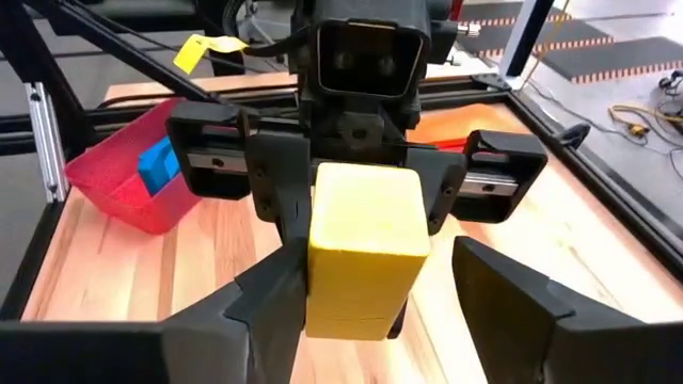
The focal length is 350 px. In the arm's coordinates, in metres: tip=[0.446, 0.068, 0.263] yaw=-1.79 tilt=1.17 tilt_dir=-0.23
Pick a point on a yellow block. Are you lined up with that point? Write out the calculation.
Yellow block: at (368, 239)
Where the gripper would land if lowered vertically: (380, 253)
Offset right in the picture ≈ -0.006 m
Offset up in the picture ≈ -0.011 m (as if seen from straight overhead; perspective puts the point's pixel above the landing spot)
Picture right, in the arm's axes = (cos(yaw), sin(yaw)) = (cos(-1.79), sin(-1.79)) = (-0.217, -0.976)
Picture up, in the arm's axes = (-sin(yaw), cos(yaw)) = (0.976, -0.217)
Move = offset right × picture right + offset up × picture up = -0.006 × (-0.217, -0.976) + (-0.011) × (0.976, -0.217) = (-0.009, 0.008) m
Goal = tip + move = (0.446, 0.068) + (-0.009, 0.008) = (0.437, 0.076) m
Distance to move = √((-0.009)² + 0.008²) = 0.012 m
Lined up (within 0.02 m)? 0.012 < 0.02, so yes
